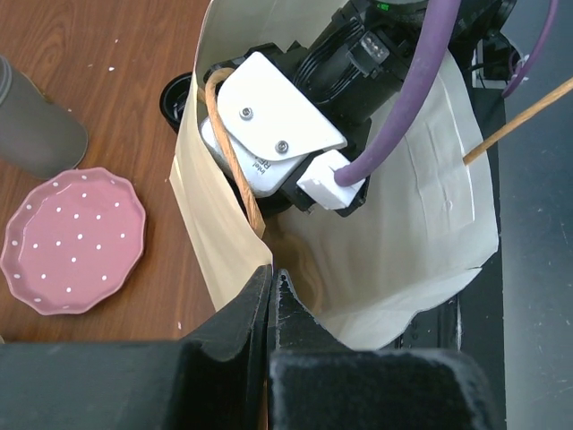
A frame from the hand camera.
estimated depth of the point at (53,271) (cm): 45
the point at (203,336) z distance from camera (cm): 8
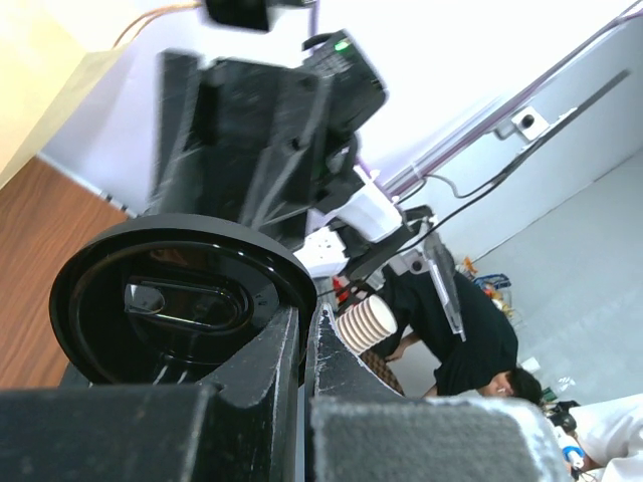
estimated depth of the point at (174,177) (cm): 20
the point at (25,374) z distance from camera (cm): 41
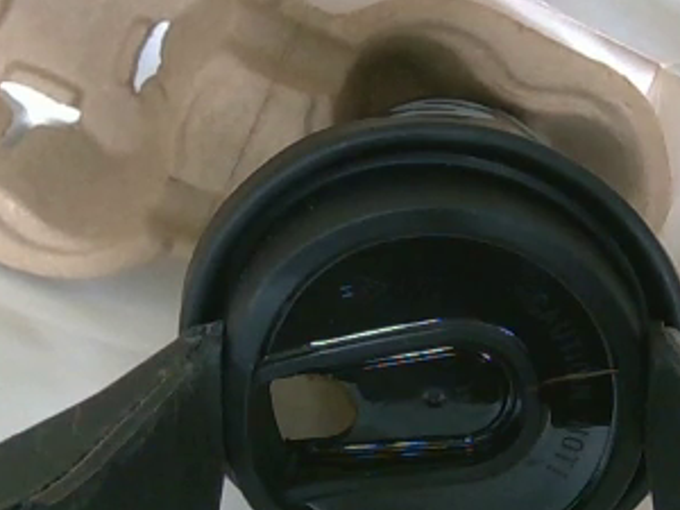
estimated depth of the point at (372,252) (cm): 14
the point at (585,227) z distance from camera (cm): 14
